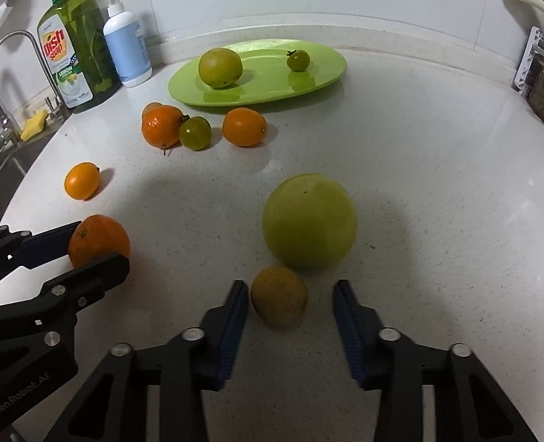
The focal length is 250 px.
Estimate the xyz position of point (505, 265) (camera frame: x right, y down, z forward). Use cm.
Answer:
(16.5, 3.3, 12.0)

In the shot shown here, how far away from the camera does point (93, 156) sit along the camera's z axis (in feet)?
0.773

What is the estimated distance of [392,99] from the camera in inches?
9.40

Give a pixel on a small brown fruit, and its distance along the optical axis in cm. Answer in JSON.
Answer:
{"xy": [279, 296], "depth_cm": 11.0}

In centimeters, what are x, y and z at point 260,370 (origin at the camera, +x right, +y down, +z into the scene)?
(-0.7, 7.5, 11.1)

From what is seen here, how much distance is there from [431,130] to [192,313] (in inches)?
10.19

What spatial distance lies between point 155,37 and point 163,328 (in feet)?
1.582

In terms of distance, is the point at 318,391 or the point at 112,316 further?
the point at 112,316

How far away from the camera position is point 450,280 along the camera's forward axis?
0.405ft

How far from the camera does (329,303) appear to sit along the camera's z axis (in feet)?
0.417

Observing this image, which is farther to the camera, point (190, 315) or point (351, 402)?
point (190, 315)

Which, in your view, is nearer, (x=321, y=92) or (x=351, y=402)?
(x=351, y=402)

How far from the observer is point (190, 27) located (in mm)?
334

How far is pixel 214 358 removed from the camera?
0.230 ft

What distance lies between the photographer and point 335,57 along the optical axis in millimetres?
272

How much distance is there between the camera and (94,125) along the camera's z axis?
0.284m

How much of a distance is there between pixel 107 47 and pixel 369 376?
1.680 feet

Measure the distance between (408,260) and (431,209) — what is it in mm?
48

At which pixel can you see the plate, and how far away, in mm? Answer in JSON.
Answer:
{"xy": [328, 68], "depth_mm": 257}
